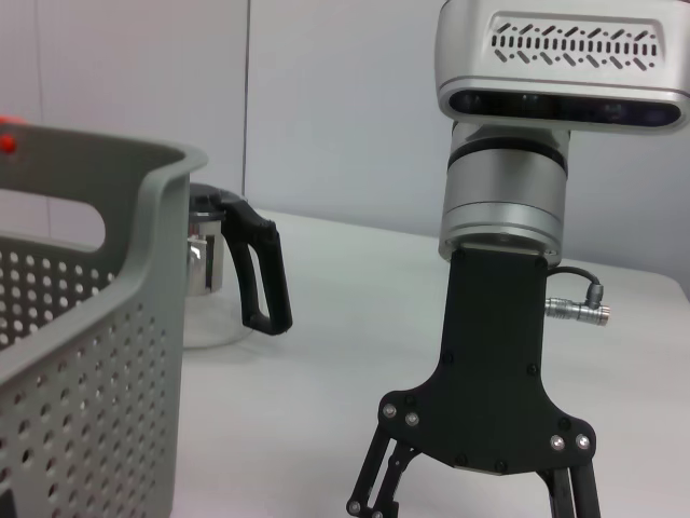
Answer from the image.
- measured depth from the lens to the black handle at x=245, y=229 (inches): 19
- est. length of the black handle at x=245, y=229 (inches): 4
